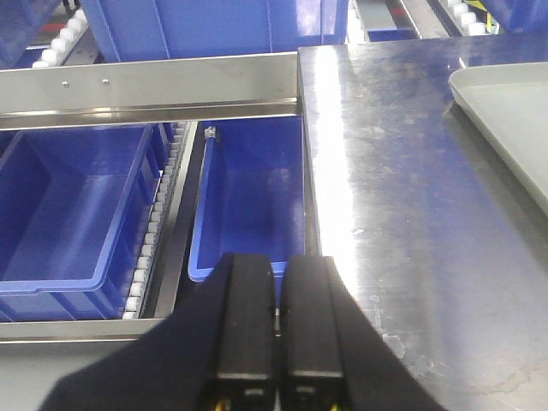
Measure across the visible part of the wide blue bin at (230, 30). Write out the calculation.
Physical span ~ 31.2 cm
Edge pixels: (92, 30), (345, 30)
Apparent span = 345 - 92 = 253 px
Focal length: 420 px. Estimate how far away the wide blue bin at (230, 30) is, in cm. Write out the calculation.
Depth = focal length * physical span / apparent span = 420 * 31.2 / 253 = 51.8 cm
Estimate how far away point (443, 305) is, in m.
0.220
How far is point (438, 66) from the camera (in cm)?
44.6
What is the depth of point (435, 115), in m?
0.368
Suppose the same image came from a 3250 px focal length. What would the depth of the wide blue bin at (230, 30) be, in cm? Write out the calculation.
Depth = focal length * physical span / apparent span = 3250 * 31.2 / 253 = 400.8 cm
